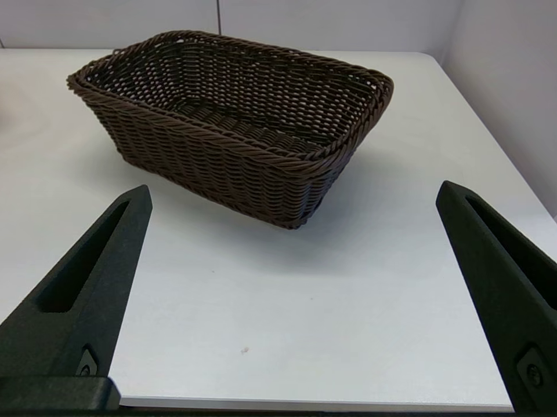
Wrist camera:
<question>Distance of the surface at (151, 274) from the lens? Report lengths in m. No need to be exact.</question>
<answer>0.31</answer>
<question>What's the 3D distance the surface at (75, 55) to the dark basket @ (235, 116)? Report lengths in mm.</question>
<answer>390</answer>
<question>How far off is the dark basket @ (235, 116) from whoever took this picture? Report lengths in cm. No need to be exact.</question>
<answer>49</answer>
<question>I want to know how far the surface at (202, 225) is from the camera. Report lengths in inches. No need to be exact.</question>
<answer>14</answer>
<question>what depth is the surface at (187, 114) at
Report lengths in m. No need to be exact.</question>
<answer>0.49</answer>
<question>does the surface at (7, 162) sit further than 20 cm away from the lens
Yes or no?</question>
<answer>Yes.</answer>
